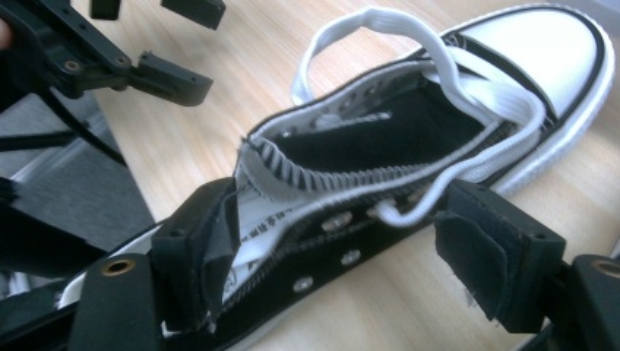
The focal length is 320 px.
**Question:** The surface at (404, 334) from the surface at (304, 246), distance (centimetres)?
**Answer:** The distance is about 6.7cm.

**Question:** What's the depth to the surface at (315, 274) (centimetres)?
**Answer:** Close to 16.2cm.

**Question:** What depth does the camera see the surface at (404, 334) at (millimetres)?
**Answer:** It's roughly 156mm from the lens.

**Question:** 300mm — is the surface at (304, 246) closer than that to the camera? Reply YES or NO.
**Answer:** YES

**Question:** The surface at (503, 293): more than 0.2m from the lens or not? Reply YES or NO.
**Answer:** NO

